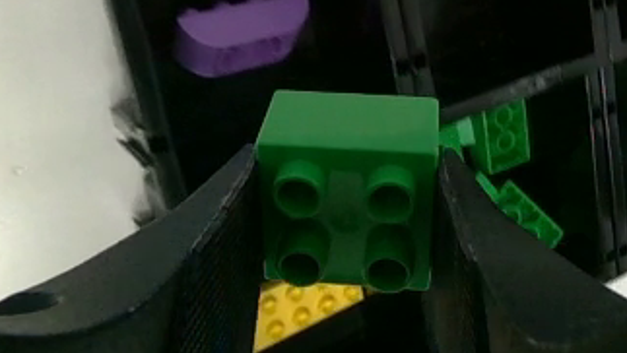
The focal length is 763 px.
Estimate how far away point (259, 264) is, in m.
0.136
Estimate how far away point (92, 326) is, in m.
0.064
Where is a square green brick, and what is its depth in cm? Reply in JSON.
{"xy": [350, 189], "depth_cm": 13.1}
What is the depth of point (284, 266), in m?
0.136
